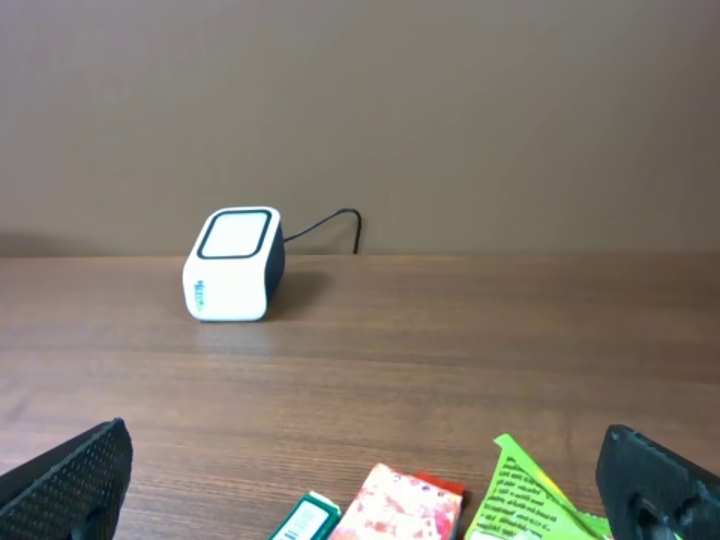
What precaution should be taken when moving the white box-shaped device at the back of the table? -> Avoid pulling on its cable.
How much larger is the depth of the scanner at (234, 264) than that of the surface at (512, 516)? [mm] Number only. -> 259
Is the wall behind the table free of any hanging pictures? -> Yes, it is bare.
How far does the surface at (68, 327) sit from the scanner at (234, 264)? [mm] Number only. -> 206
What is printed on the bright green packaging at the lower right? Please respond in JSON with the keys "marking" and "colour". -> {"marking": "lines of text", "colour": "black"}
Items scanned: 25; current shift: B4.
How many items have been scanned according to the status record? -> 25 items.
